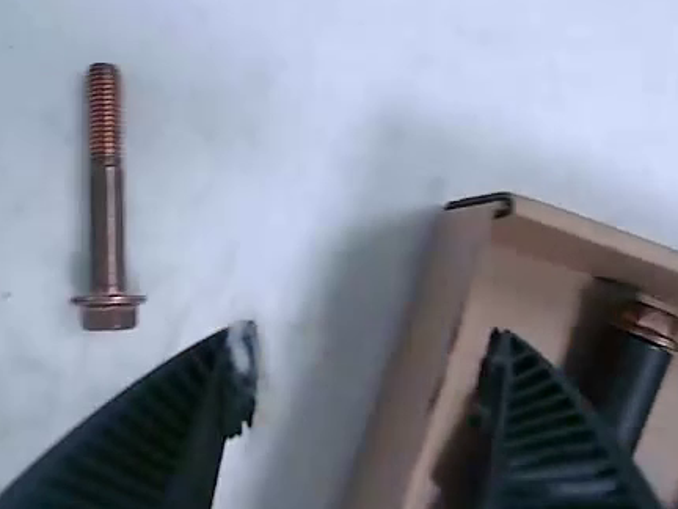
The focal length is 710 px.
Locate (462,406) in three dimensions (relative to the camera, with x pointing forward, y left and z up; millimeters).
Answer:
(209, -35, -44)

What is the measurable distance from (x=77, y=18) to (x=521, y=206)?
13.6 cm

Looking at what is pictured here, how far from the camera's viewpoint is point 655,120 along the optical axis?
0.740ft

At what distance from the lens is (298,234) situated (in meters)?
0.210

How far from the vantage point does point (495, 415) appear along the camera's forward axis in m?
0.104

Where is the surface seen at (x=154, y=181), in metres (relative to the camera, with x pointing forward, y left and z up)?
(0.204, 0.054, 0.021)

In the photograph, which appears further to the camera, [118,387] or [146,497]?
[118,387]

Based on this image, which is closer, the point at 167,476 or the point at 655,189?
the point at 167,476

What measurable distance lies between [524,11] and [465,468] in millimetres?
139

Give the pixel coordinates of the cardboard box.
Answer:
(573,261)

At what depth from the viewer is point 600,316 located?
213 millimetres

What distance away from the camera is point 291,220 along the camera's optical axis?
0.209m

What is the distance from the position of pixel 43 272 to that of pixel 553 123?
0.159m

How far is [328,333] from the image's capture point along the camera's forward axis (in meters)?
0.211

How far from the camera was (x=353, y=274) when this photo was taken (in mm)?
212

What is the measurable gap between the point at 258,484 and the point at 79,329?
0.069 metres

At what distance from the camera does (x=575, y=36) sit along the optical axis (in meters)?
0.223
